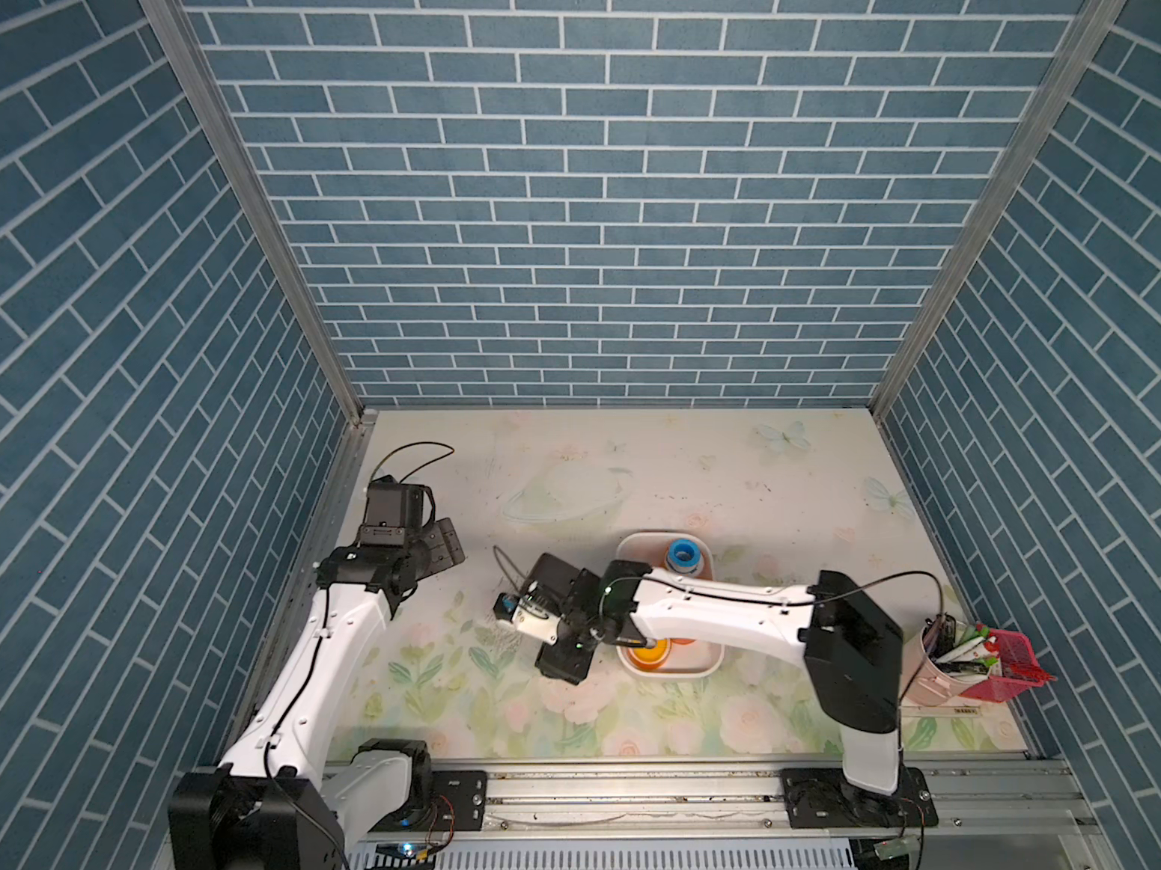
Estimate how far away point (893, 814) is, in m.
0.660
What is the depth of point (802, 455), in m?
1.163
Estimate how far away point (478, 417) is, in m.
1.224
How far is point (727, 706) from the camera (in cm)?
84.1
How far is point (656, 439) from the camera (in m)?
1.191
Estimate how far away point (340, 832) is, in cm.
44.4
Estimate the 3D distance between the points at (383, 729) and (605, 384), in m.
0.778
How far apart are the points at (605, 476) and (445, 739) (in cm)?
54.7
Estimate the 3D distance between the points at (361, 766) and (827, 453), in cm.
99.9
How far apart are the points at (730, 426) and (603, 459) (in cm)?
30.0
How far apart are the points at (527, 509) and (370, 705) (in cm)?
42.0
